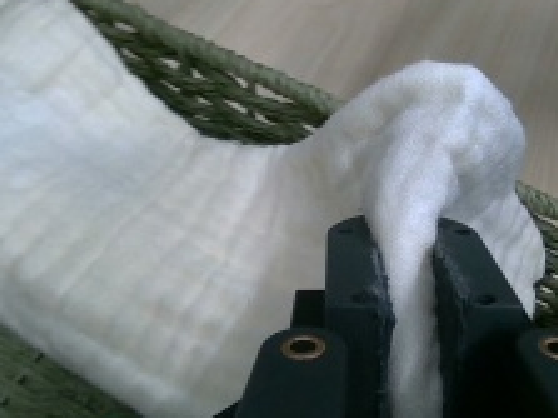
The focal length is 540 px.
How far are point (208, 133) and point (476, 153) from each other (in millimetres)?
106

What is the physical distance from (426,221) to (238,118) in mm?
94

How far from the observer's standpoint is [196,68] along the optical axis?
0.174 meters

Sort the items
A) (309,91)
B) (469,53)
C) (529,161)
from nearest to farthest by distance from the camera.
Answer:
(309,91) → (529,161) → (469,53)

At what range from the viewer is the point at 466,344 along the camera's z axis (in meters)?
0.074

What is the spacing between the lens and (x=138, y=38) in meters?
0.176

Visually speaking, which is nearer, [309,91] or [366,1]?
[309,91]

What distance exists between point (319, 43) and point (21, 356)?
23.3 centimetres

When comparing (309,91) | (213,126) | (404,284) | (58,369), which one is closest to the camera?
(404,284)

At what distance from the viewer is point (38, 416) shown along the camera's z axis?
0.225m

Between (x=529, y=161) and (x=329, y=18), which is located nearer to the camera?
(x=529, y=161)

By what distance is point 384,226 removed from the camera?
0.343 ft

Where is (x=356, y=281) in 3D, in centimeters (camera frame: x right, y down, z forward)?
(1.2, 1.2, 8.5)

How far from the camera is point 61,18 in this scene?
15.0cm

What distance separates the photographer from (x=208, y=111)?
187 mm

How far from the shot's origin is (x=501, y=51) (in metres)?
0.344

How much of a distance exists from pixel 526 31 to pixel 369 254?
329mm

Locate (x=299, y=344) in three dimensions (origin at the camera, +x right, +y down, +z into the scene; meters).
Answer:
(0.003, 0.018, 0.072)

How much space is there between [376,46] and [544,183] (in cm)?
13.4

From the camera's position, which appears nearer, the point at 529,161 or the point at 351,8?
the point at 529,161

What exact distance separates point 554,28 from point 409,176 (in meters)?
0.320

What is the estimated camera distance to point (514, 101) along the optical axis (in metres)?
0.324

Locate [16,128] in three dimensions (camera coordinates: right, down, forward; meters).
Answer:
(-0.060, -0.018, 0.133)
